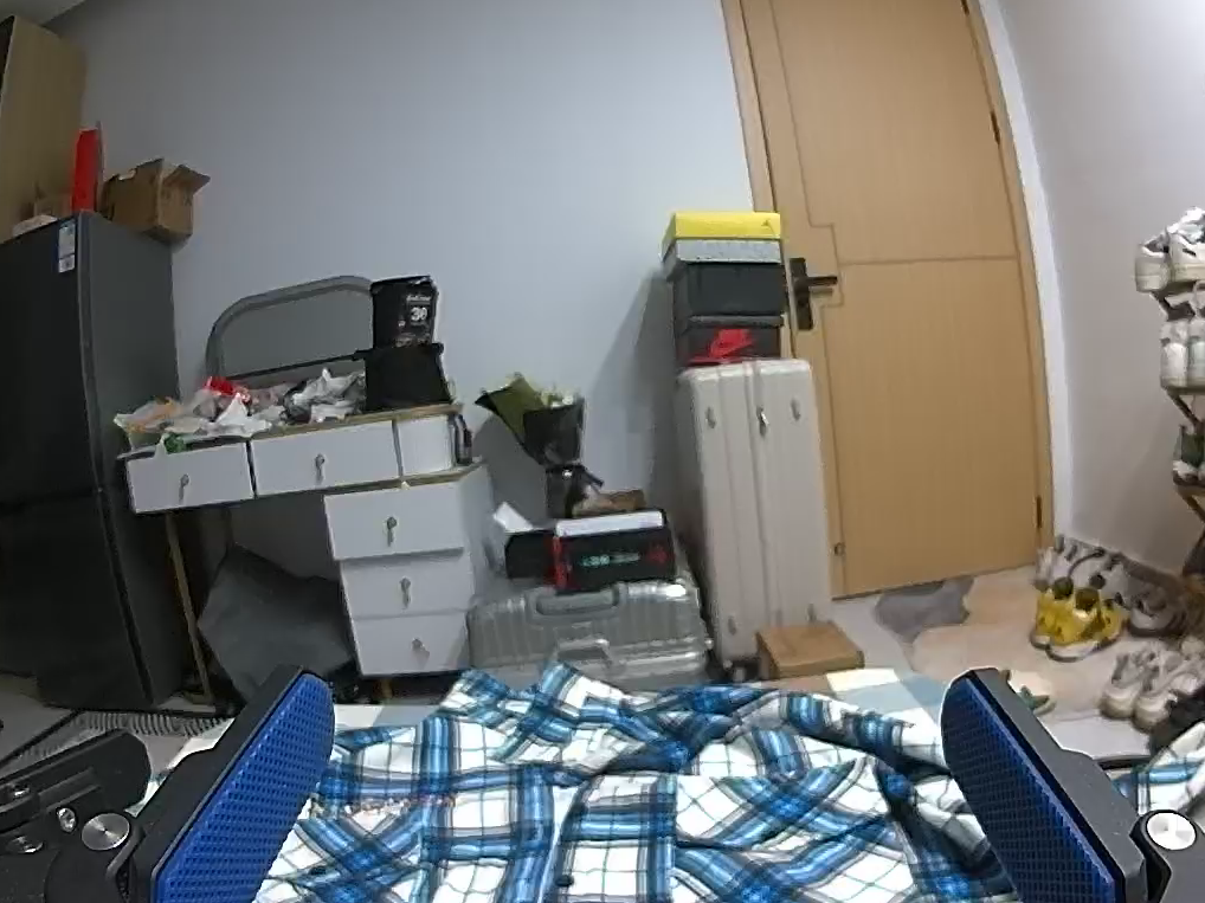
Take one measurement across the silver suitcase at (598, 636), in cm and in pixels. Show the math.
Physical size ≈ 46.3 cm
Edge pixels: (470, 646), (705, 629)
Size in pixels = √((705 − 470)² + (646 − 629)²) = 236 px
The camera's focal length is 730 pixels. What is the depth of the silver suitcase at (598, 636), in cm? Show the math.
Depth = focal length × physical size / size in pixels = 730 × 46.3 / 236 = 143.2 cm
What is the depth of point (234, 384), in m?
1.825
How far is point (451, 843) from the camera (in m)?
0.404
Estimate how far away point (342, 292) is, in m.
1.851
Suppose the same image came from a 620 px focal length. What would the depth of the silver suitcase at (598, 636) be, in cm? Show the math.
Depth = focal length × physical size / size in pixels = 620 × 46.3 / 236 = 121.6 cm
